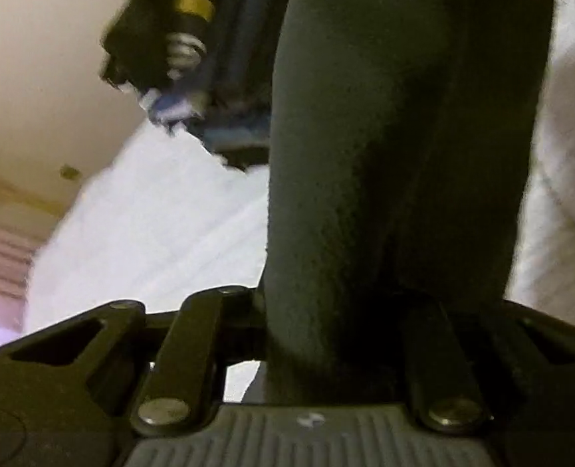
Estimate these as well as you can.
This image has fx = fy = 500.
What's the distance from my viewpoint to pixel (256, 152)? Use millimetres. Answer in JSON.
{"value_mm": 738}

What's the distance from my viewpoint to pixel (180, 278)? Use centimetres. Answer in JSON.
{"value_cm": 79.9}

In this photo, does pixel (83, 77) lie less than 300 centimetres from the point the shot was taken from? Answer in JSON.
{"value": true}

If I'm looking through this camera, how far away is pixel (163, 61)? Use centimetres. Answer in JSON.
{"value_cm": 56.6}

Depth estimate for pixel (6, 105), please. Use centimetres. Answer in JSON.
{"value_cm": 193.1}

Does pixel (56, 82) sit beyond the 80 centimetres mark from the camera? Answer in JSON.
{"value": true}

